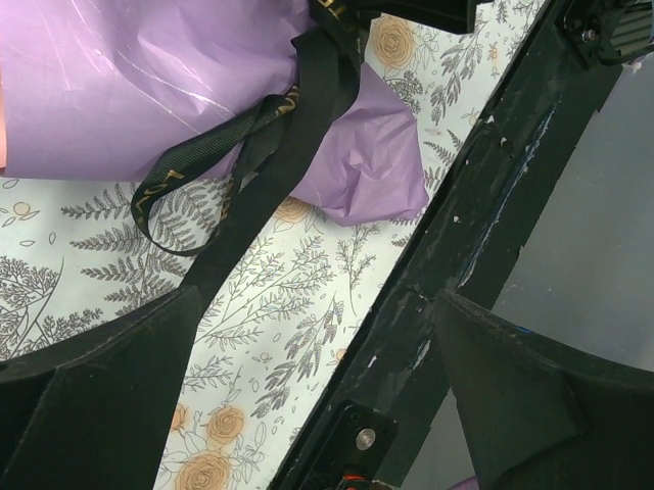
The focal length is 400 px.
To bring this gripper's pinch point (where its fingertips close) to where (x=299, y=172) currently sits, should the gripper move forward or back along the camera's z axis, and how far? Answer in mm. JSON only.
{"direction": "forward", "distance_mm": 80}

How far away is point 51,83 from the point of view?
0.423ft

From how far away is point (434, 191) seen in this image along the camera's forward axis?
347 millimetres

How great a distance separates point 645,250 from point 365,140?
1.600 ft

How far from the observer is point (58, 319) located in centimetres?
23.5

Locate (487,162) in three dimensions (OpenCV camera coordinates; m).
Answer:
(0.159, -0.081, 0.375)

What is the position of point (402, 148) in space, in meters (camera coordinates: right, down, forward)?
(0.055, -0.067, 0.267)

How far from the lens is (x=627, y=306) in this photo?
20.69 inches

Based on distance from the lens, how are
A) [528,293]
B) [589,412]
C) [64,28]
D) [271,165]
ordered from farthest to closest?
[528,293] > [271,165] > [64,28] > [589,412]

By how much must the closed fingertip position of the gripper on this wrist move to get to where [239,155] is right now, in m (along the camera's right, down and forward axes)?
(-0.037, -0.063, 0.043)

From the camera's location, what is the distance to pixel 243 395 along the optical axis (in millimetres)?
295

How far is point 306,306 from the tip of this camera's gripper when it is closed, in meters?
0.161

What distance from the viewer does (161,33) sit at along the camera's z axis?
0.156 m

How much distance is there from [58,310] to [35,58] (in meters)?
0.160

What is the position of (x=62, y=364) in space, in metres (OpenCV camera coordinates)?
(-0.049, 0.022, 0.076)

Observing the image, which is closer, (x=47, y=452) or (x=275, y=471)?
(x=47, y=452)

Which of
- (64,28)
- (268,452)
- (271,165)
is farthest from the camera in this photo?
(268,452)

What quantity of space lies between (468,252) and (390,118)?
6.99 inches

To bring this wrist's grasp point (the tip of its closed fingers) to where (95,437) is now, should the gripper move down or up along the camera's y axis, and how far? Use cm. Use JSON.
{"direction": "down", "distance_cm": 2.1}

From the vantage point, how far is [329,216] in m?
0.281

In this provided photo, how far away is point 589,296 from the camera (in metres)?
0.480

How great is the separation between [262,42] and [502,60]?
0.868ft

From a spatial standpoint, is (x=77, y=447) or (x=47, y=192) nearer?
(x=77, y=447)

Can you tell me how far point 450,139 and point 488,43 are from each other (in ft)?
0.311

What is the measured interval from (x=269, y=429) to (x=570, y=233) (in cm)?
38.3

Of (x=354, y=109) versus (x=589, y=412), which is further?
(x=354, y=109)

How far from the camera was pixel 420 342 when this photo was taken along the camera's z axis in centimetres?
36.8
